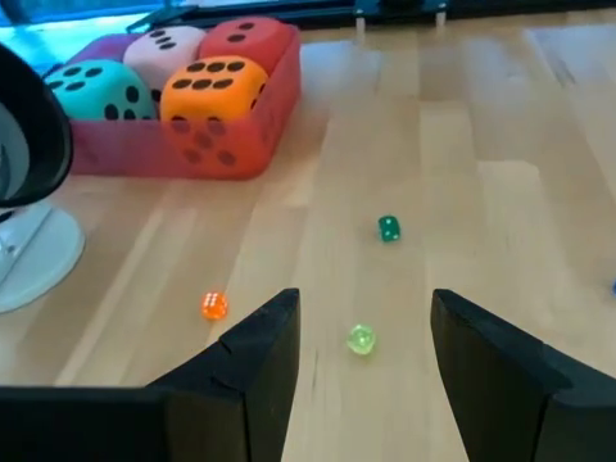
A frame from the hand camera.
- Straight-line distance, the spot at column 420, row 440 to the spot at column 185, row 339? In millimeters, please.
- approx 163 millimeters
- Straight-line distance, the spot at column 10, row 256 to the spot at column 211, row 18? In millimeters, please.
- approx 503 millimeters
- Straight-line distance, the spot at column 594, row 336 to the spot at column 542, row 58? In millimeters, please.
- approx 358 millimeters
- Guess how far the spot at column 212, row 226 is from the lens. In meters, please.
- The camera is 0.359 meters from the spot at column 212, row 226.
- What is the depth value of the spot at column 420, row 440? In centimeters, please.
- The spot at column 420, row 440 sits about 21.9 centimeters away.
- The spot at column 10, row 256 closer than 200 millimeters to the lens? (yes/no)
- No
